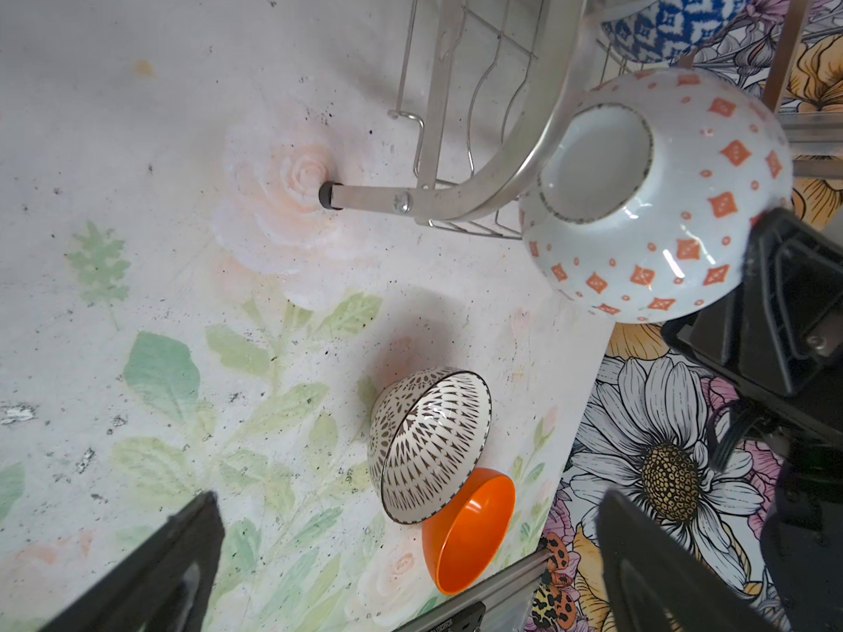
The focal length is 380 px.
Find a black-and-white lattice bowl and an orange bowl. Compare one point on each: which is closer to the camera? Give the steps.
Black-and-white lattice bowl: at (429, 441), depth: about 33.5 cm
Orange bowl: at (469, 530), depth: about 39.3 cm
Depths: 33.5 < 39.3
Answer: black-and-white lattice bowl
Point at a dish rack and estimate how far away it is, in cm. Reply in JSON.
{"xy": [380, 195], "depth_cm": 18.6}
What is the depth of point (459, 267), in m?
0.337
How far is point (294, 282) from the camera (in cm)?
23.8
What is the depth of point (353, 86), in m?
0.231
